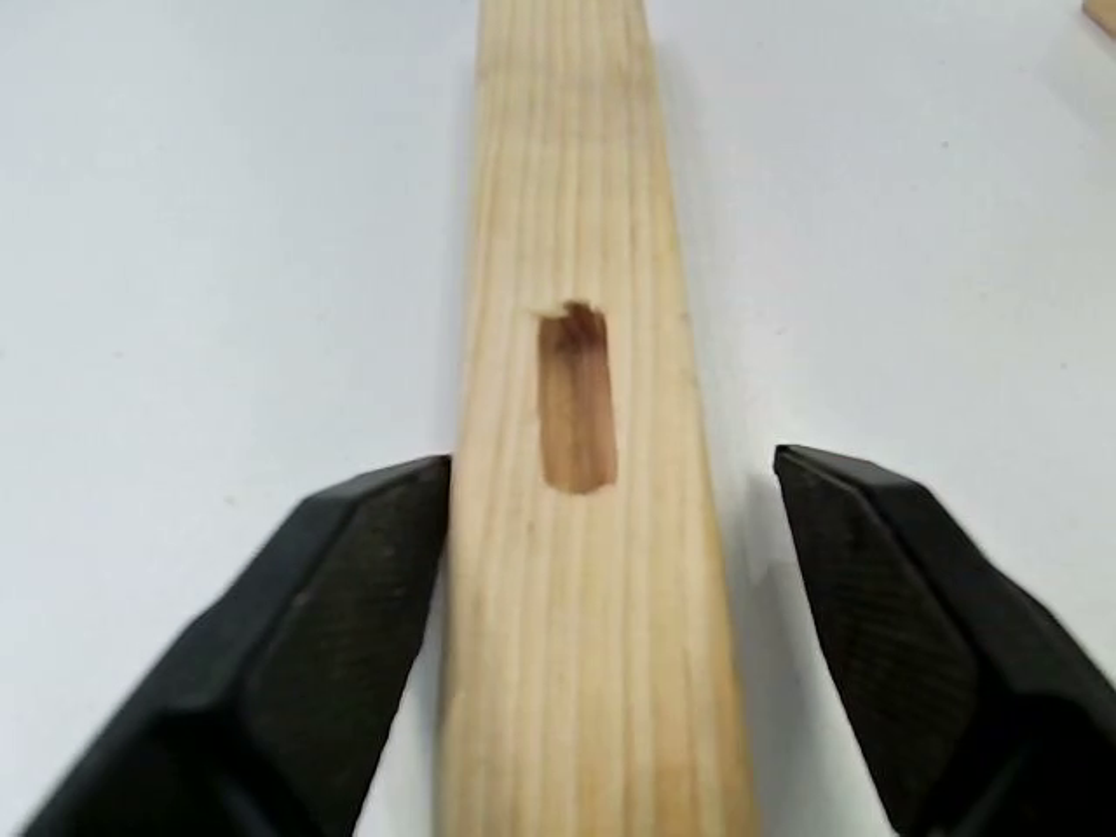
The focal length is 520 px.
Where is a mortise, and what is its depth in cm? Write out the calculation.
Position in the image: (576, 382)
Endpoints: (539, 400), (610, 395)
Apparent span = √((610 - 539)² + (400 - 395)²) = 71 px
True span ≈ 1.2 cm
Distance from the camera = focal length × true span / apparent span = 520 × 1.2 / 71 = 8.8 cm
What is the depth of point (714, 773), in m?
0.07
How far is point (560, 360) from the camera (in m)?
0.09
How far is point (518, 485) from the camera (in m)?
0.08
